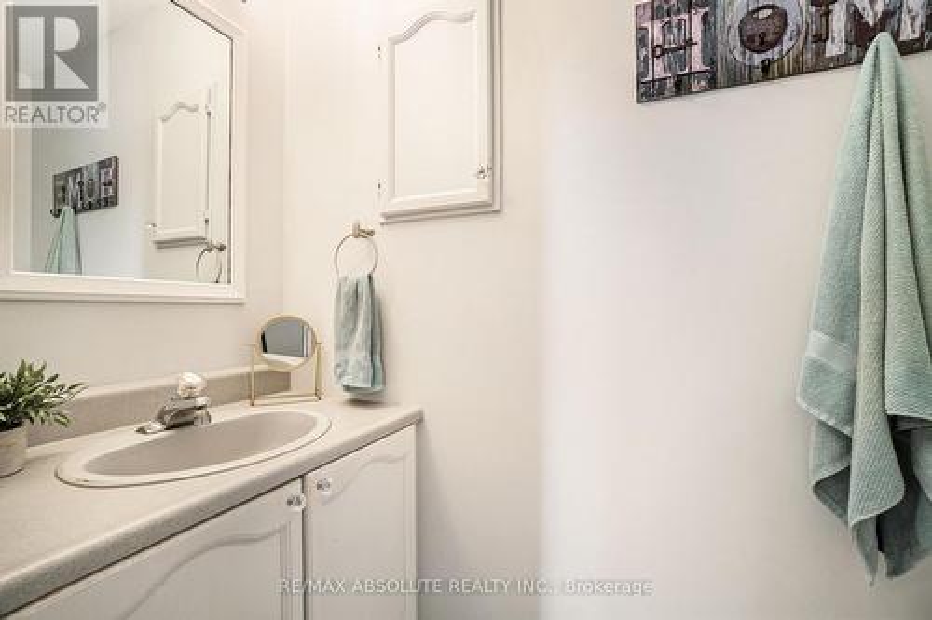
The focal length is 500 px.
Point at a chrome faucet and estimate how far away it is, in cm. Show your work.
Location: (181, 408)
Opposite edges: (144, 434), (205, 386)
Span in the image = √((205 − 144)² + (434 − 386)²) = 78 px
Actual span ≈ 14.0 cm
Distance from the camera = focal length × actual span ÷ span in the image = 500 × 14.0 ÷ 78 = 89.7 cm
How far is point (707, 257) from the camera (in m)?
0.852
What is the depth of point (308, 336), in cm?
117.3
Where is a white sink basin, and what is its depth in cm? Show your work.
Location: (192, 449)
Opposite edges: (58, 473), (328, 425)
Span in the image = √((328 − 58)² + (473 − 425)²) = 274 px
Actual span ≈ 49.4 cm
Distance from the camera = focal length × actual span ÷ span in the image = 500 × 49.4 ÷ 274 = 90.1 cm
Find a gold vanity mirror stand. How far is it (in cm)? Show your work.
Location: (286, 356)
Opposite edges: (282, 403), (289, 315)
Span in the image = √((289 − 282)² + (403 − 315)²) = 88 px
Actual span ≈ 20.7 cm
Distance from the camera = focal length × actual span ÷ span in the image = 500 × 20.7 ÷ 88 = 117.6 cm
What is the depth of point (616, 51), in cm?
91.5
